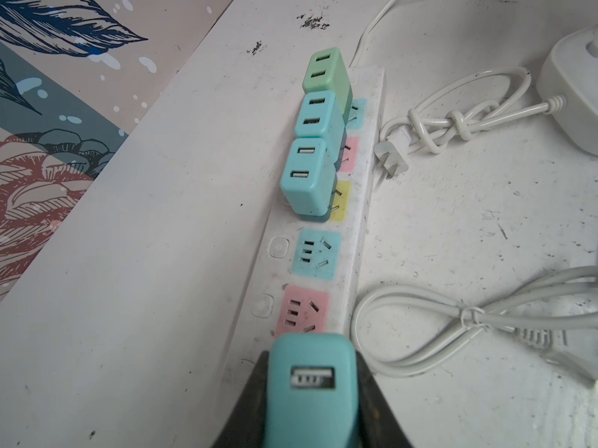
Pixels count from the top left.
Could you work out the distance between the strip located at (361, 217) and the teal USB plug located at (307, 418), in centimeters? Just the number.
13.9
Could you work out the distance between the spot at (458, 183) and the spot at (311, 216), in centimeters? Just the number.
12.2
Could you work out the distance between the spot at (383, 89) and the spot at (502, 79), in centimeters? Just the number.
10.7
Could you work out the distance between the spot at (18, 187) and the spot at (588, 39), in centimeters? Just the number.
63.7
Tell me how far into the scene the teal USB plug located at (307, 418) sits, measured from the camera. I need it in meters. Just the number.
0.068
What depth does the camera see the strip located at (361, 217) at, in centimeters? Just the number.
18.8
